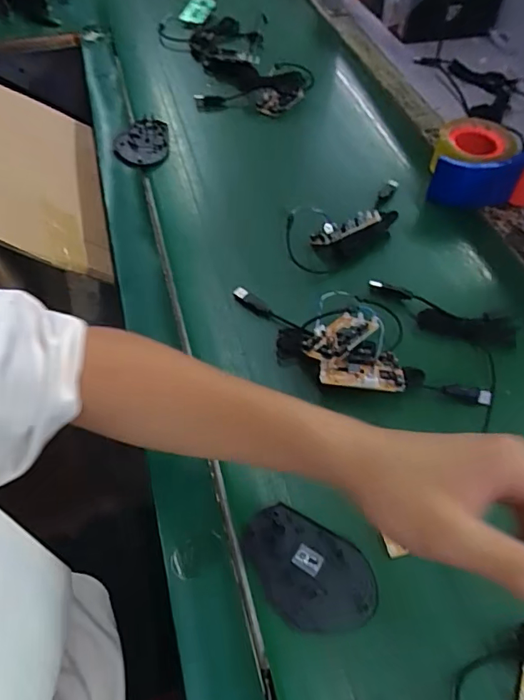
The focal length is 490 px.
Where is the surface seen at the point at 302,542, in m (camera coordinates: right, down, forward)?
(0.032, 0.154, 0.385)

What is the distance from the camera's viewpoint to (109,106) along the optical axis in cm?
78.6

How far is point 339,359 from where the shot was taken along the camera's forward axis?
46.4cm

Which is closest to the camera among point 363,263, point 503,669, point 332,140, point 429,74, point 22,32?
point 503,669

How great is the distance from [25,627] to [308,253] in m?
0.479

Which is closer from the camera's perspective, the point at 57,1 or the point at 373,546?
the point at 373,546

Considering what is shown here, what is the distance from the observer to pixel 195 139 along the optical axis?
78.6 centimetres

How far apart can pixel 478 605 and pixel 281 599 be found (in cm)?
14.9

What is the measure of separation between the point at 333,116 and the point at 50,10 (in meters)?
0.674

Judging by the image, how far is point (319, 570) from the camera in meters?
0.371

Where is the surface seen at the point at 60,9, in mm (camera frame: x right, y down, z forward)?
(-416, -704, 1048)

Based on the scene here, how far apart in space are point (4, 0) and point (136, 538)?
1045 millimetres

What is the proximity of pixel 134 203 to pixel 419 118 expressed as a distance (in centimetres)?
48.6

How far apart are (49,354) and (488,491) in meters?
0.266

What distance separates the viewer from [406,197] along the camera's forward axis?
0.665m

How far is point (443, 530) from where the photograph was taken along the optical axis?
0.223 meters

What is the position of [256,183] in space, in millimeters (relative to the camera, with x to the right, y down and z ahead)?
(-8, -258, 769)

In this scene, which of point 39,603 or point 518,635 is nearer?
point 39,603

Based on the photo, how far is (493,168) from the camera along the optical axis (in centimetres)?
60.8

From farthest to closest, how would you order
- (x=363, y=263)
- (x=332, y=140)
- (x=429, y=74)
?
(x=429, y=74) → (x=332, y=140) → (x=363, y=263)

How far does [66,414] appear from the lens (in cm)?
33.8

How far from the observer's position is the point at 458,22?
0.992 meters

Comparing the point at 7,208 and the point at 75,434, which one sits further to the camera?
the point at 75,434
